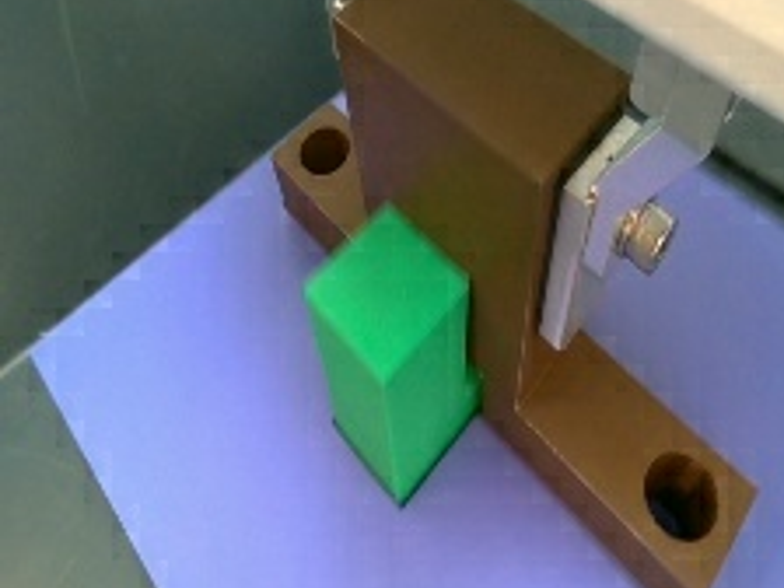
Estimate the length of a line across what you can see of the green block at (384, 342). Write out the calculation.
Real size ≈ 6.5 cm
Opposite edges: (315, 273), (468, 426)
Size in the image = √((468 - 315)² + (426 - 273)²) = 216 px
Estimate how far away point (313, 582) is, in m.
0.158
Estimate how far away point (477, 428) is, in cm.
17.9
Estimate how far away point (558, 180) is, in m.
0.104
